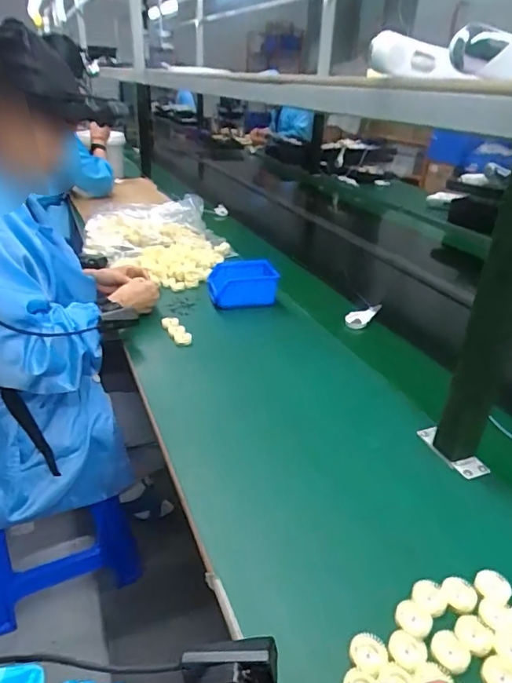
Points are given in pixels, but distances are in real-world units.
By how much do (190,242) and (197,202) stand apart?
16.1cm

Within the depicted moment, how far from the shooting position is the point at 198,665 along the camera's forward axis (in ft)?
1.178

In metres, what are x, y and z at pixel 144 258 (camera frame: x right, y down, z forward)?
(-0.268, -0.198, 1.161)

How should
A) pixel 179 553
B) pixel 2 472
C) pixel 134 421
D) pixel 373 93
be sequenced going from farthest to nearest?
pixel 179 553 → pixel 134 421 → pixel 2 472 → pixel 373 93

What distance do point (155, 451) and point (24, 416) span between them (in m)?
0.294

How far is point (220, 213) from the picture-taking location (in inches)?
68.93

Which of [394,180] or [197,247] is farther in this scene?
[394,180]

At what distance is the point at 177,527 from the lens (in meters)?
1.335

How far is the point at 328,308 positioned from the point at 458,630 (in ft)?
2.406

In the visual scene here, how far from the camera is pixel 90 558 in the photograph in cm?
120.1

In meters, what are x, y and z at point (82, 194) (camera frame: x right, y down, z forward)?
(-0.673, -0.570, 1.877)

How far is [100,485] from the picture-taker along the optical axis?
105.2cm

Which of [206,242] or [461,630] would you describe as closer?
[461,630]

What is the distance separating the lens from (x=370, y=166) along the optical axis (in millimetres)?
2610

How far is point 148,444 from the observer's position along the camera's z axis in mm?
1095

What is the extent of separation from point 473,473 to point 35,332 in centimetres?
68.2

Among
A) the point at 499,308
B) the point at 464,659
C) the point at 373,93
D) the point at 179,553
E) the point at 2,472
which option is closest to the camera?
the point at 464,659

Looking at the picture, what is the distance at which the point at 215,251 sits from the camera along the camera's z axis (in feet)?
4.286

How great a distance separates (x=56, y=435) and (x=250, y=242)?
3.044 feet

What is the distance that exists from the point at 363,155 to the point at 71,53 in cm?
164.5

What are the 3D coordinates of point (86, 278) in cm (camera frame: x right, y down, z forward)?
(-35.1, -13.1, 100.5)

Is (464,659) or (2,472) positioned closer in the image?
(464,659)

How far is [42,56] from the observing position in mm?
815
